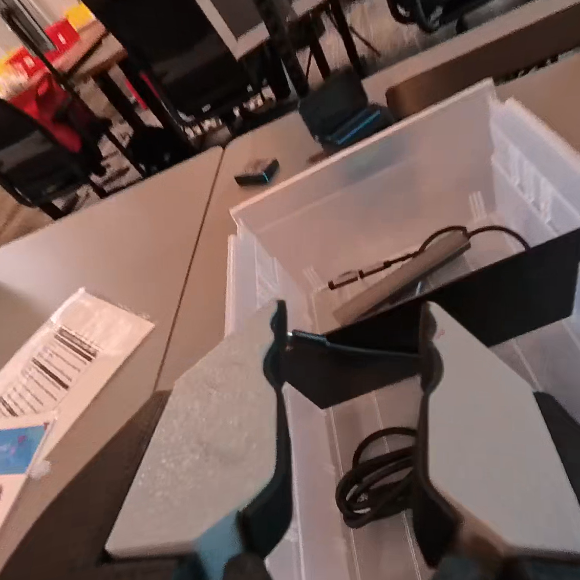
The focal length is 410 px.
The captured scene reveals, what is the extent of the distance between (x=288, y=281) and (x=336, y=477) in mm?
176

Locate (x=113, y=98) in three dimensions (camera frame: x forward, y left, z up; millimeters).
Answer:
(2752, 965, 1065)

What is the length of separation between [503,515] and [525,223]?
277mm

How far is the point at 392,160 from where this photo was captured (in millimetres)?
319

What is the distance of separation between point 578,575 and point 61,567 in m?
0.074

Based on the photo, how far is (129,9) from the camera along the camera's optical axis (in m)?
1.930

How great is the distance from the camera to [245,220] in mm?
350

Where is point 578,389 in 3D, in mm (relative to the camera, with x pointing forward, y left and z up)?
(216, -173, -60)

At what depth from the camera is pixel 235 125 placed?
2.646 m

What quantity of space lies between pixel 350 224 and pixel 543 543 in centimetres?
31.5

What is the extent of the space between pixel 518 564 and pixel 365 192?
30.8cm

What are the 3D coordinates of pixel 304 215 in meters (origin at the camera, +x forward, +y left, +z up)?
(0.349, -0.016, 0.057)

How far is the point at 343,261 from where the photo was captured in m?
0.377

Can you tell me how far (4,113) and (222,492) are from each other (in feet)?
8.295

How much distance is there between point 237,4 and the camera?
739 millimetres

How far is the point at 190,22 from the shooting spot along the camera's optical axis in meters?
1.977

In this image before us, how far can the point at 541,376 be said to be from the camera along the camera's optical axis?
23.3 centimetres

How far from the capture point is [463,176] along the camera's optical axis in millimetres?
324
